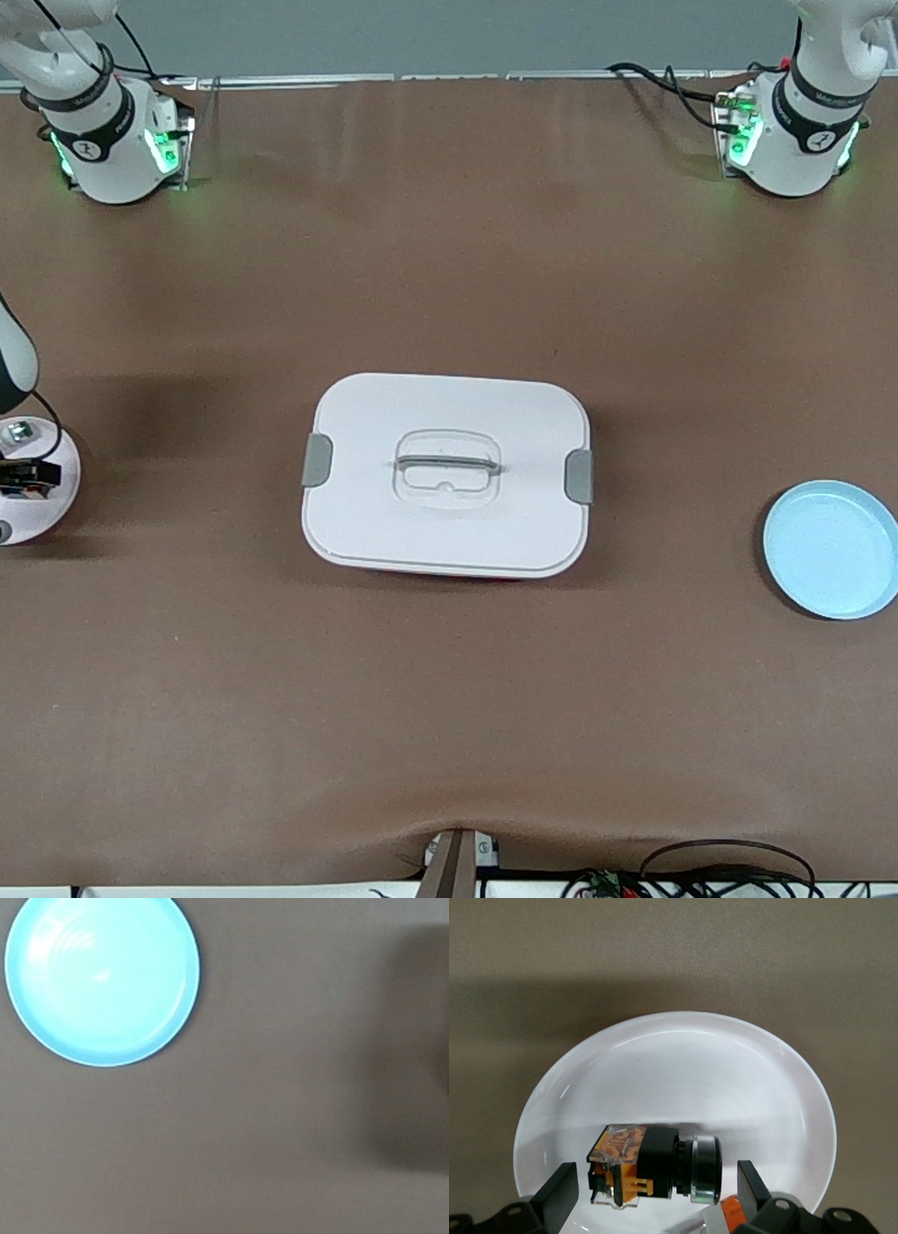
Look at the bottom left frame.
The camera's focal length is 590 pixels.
(1) Camera-to-light blue plate @ [100, 967] range, in inches? No need to be exact.
Solution: 23 inches
(2) Guess how far the point at [30, 1050] is from the lens. Give it in inches. No need to be exact.
Solution: 23 inches
(3) Depth reading at the point at [271, 1149], in inches? No need to be exact.
Solution: 25 inches
(4) depth from camera for the point at [432, 1128]
Give it in inches. No need to be exact.
Solution: 25 inches
